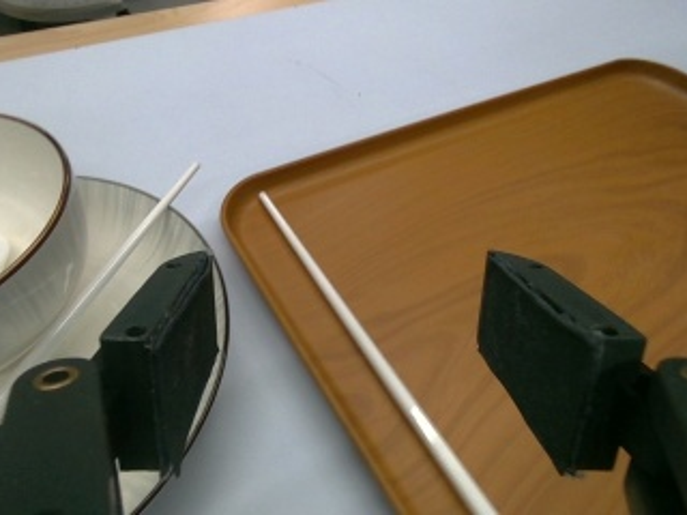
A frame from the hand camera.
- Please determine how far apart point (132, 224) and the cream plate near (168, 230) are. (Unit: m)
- Approximately 0.023 metres.
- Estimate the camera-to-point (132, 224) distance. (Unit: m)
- Approximately 0.215 metres.
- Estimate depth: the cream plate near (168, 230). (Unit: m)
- Approximately 0.208 metres.
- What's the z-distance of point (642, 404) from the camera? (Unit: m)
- Approximately 0.071 metres.
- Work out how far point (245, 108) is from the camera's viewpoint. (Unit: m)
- Approximately 0.317 metres.
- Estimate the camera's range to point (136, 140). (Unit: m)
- Approximately 0.283 metres.
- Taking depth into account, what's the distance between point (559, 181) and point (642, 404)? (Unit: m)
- Approximately 0.249 metres.
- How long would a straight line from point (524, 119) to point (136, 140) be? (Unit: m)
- Approximately 0.264 metres.
